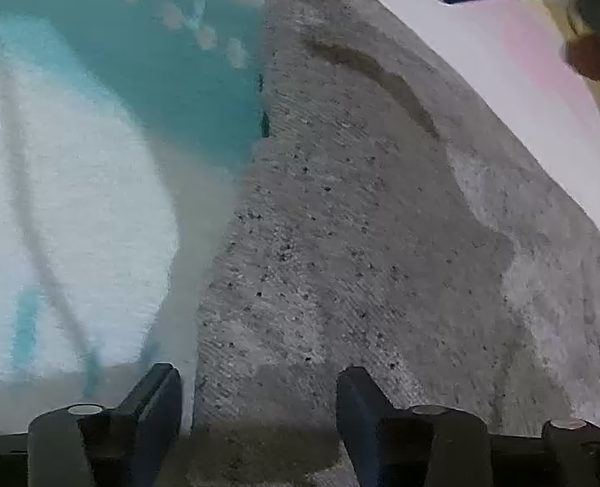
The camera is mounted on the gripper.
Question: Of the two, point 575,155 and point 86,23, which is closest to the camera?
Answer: Point 86,23.

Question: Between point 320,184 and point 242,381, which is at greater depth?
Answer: Point 320,184.

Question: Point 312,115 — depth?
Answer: Approximately 19.7 centimeters.

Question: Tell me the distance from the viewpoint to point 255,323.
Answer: Approximately 15.9 centimeters.

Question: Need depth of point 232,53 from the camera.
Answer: Approximately 23.5 centimeters.

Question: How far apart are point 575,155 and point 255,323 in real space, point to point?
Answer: Approximately 42.9 centimeters.

